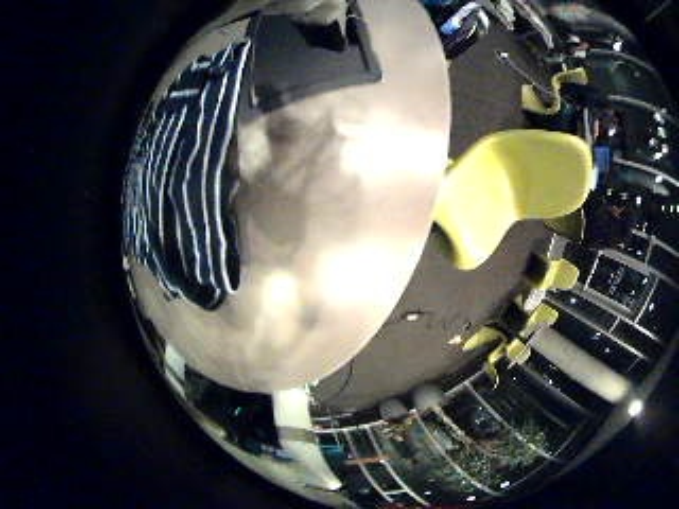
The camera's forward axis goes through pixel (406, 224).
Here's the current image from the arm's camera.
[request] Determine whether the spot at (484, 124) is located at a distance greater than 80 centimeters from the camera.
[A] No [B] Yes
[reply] [B] Yes
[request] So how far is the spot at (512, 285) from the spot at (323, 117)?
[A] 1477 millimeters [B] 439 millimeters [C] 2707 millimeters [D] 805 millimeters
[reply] [C] 2707 millimeters
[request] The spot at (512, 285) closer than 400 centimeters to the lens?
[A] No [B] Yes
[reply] [B] Yes
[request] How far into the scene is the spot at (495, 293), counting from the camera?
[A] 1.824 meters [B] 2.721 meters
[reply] [A] 1.824 meters
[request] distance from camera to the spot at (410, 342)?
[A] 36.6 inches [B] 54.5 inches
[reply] [B] 54.5 inches
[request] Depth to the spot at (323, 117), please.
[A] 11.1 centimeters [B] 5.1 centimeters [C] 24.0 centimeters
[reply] [A] 11.1 centimeters
